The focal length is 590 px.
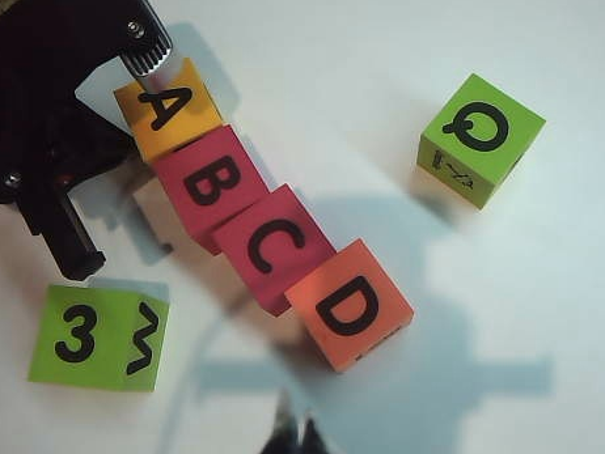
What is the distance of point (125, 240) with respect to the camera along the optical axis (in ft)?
1.29

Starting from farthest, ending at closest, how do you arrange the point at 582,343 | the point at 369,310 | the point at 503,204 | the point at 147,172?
1. the point at 147,172
2. the point at 503,204
3. the point at 582,343
4. the point at 369,310

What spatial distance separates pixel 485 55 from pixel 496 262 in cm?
14.5

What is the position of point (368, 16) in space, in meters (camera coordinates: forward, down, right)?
(0.416, -0.150, 0.047)

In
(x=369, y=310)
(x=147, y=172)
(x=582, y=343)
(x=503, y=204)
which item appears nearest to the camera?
(x=369, y=310)

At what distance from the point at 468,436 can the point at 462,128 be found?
175 mm

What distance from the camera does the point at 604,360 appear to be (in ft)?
1.11

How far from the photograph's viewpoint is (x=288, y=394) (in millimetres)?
357

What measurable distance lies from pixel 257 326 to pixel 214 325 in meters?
0.03

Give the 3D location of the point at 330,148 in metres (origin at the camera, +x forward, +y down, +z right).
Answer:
(0.394, -0.052, 0.019)

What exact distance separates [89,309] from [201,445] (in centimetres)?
10.2

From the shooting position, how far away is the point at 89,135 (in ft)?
1.02

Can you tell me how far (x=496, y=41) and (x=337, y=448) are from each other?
28.4 centimetres

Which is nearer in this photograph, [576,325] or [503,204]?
[576,325]

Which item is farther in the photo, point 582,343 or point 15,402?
point 15,402

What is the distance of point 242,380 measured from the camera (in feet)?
1.19

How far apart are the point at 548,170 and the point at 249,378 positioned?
0.23 metres

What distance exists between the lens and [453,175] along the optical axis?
1.160ft

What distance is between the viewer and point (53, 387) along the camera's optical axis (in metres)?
0.38

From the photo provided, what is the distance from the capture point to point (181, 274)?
1.261ft

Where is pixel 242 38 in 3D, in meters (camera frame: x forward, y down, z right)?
(0.423, -0.134, -0.042)

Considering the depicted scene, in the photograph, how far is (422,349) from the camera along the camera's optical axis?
0.35 metres
